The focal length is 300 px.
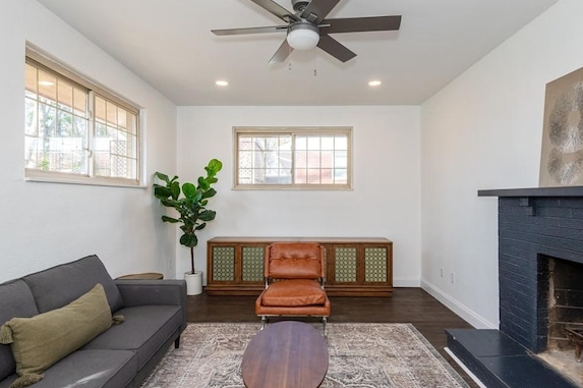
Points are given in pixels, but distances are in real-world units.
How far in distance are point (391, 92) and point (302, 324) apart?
3.29m

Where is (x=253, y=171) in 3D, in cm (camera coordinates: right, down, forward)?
(-61, -36, 502)

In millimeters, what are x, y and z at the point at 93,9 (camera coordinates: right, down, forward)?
(-1510, -1404, 2384)

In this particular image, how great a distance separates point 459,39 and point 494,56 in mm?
491

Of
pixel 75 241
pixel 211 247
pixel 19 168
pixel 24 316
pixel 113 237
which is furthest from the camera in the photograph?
pixel 211 247

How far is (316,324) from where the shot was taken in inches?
131

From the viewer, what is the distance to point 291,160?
4991mm

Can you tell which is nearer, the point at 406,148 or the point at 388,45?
the point at 388,45

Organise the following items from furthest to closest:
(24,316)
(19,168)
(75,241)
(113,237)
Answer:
(113,237), (75,241), (19,168), (24,316)

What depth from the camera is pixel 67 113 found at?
274 centimetres

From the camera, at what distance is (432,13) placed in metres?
2.35

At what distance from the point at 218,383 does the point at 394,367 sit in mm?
1395

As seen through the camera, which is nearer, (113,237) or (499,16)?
(499,16)

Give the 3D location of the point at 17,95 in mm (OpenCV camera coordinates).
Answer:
(-1869, -674, 2140)

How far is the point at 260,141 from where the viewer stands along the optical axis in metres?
5.03

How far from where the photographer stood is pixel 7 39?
206 cm

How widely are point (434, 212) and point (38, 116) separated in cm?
448

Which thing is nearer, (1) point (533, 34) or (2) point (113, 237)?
(1) point (533, 34)

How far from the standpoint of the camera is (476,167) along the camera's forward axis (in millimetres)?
3200

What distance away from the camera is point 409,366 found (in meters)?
2.46

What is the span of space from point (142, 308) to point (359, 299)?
275cm

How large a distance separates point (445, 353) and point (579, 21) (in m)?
2.71

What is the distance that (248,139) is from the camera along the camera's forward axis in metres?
5.02
